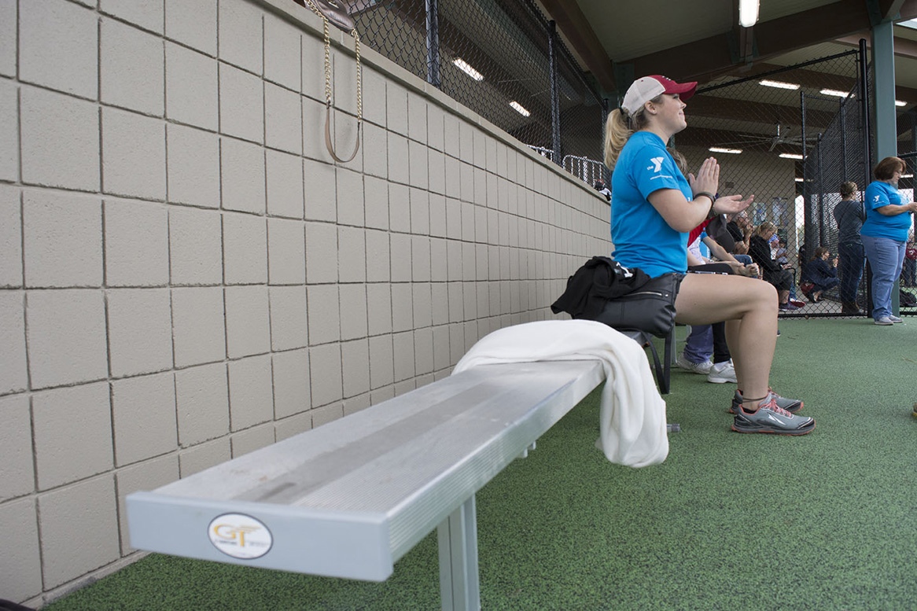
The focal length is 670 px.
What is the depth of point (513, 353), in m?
1.493
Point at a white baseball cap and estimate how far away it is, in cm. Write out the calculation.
Pixel: (653, 91)
Opposite edges: (624, 97), (696, 82)
Span in the image = √((696 - 624)² + (97 - 82)²) = 74 px
Real span ≈ 24.9 cm
Distance = focal length · real span / span in the image = 670 · 24.9 / 74 = 225.4 cm
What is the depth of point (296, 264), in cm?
175.4
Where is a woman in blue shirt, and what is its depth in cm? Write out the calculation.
Pixel: (666, 237)
Opposite edges: (624, 97), (782, 433)
Span in the image = √((782 - 624)² + (433 - 97)²) = 371 px
Real span ≈ 118.4 cm
Distance = focal length · real span / span in the image = 670 · 118.4 / 371 = 213.8 cm
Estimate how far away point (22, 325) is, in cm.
123.4
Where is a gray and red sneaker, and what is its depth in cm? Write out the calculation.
Pixel: (771, 419)
Opposite edges: (734, 417), (814, 424)
Span in the image = √((814 - 734)² + (424 - 417)²) = 80 px
Real span ≈ 25.6 cm
Distance = focal length · real span / span in the image = 670 · 25.6 / 80 = 214.4 cm
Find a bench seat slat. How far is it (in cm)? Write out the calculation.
Pixel: (370, 471)
Opposite edges: (138, 548), (601, 379)
Span in the image = √((601 - 138)² + (548 - 379)²) = 493 px
Real span ≈ 63.0 cm
Distance = focal length · real span / span in the image = 670 · 63.0 / 493 = 85.6 cm
